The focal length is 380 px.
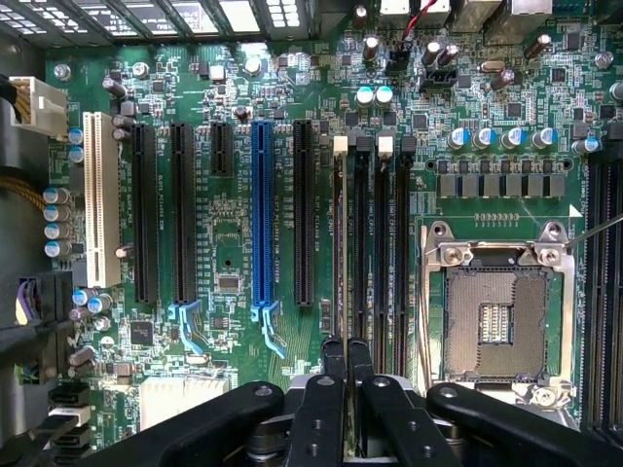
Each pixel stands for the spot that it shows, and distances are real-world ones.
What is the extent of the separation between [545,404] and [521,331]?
1.46 inches

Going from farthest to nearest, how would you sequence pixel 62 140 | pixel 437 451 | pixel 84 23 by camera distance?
pixel 62 140 > pixel 84 23 > pixel 437 451

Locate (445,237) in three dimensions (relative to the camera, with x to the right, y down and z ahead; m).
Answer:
(0.066, 0.000, 0.189)

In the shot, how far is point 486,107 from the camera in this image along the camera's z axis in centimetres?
18.7

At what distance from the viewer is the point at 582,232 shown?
0.612 feet

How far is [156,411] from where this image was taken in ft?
0.640

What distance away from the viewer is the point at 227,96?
0.194 meters

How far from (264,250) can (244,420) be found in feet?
0.348

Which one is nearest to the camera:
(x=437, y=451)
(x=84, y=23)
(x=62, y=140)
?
(x=437, y=451)

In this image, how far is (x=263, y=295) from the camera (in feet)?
0.627

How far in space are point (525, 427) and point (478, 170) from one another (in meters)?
0.132

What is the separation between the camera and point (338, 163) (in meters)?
0.180

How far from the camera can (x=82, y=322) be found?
7.97 inches

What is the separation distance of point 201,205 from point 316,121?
73 mm

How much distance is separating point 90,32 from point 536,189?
0.746 ft

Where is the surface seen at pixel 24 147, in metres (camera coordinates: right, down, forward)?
(-0.145, -0.046, 0.191)

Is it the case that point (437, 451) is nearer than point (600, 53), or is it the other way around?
point (437, 451)

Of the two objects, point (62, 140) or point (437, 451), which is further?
point (62, 140)

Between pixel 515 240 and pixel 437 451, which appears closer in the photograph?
pixel 437 451

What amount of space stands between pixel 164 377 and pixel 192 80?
0.155m

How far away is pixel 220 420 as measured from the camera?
0.088 m

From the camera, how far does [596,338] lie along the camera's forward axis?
0.187 metres

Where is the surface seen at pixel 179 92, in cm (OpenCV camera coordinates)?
(-6.7, -7.4, 19.5)
